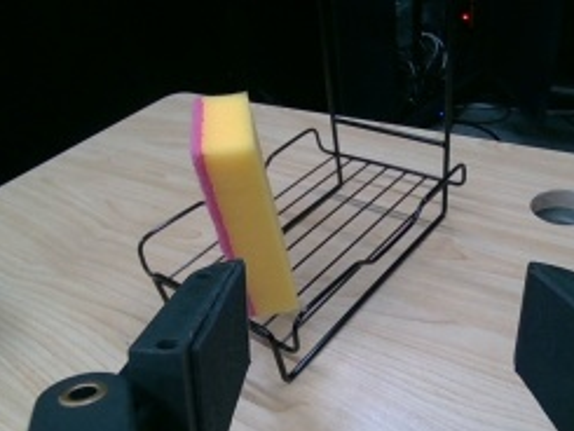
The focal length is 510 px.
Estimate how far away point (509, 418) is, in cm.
27.0
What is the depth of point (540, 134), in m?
1.784
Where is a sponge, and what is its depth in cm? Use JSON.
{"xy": [226, 155], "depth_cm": 23.0}
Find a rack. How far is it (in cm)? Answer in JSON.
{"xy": [361, 204], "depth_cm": 43.9}
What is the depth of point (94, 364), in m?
0.341
